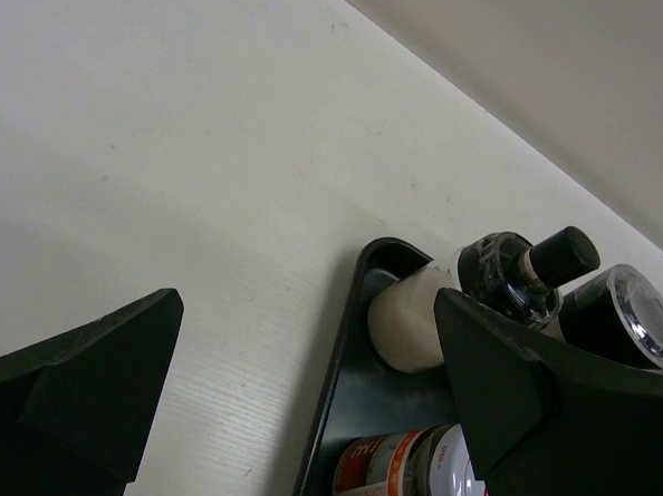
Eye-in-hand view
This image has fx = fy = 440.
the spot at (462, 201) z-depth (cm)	44
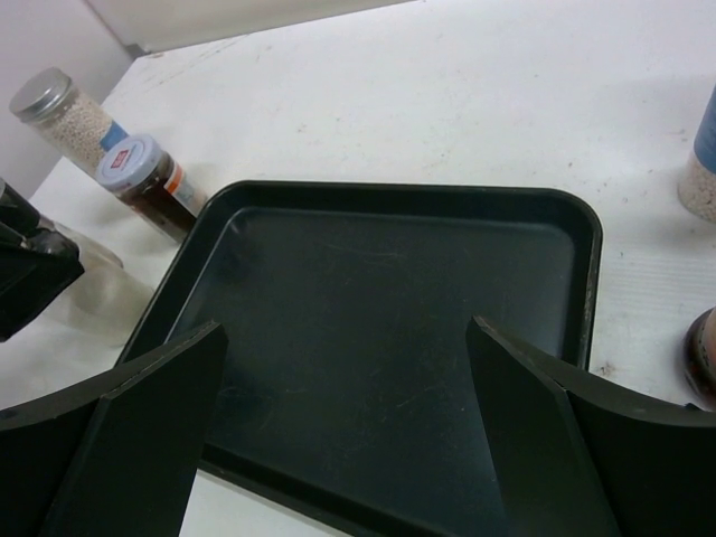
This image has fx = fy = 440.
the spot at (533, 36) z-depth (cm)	42
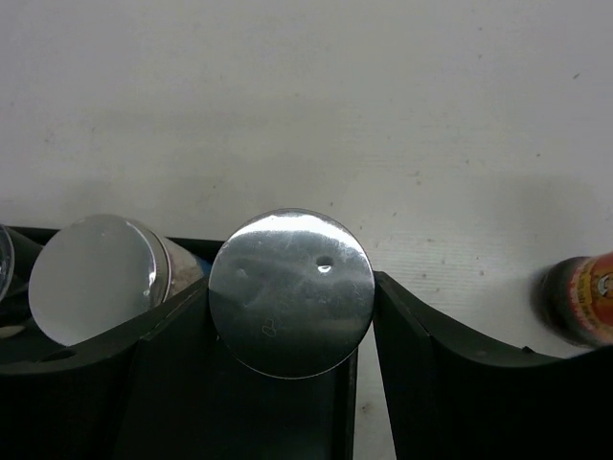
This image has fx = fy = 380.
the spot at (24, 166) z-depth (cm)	34
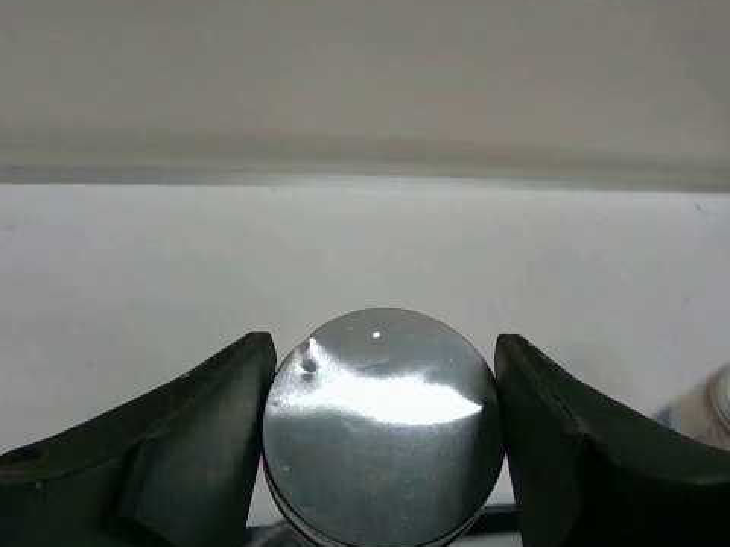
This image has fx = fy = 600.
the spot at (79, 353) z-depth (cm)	44
